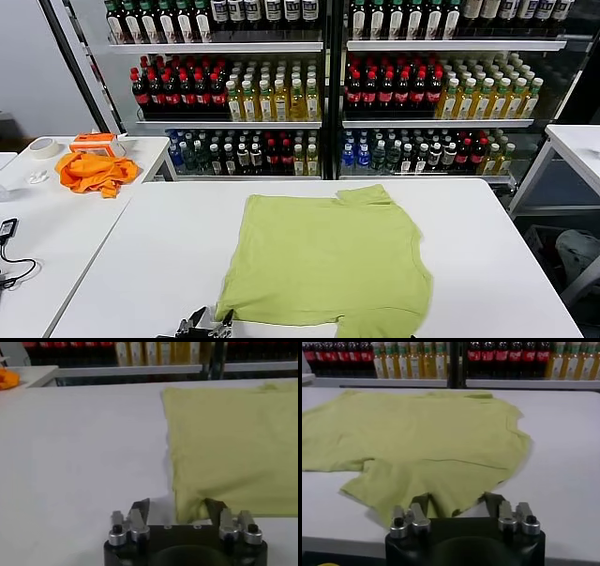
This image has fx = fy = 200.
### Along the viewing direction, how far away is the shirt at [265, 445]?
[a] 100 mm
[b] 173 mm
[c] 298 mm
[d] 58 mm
c

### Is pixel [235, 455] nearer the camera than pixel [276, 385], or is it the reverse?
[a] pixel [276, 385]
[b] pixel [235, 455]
b

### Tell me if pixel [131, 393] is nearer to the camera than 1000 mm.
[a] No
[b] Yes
b

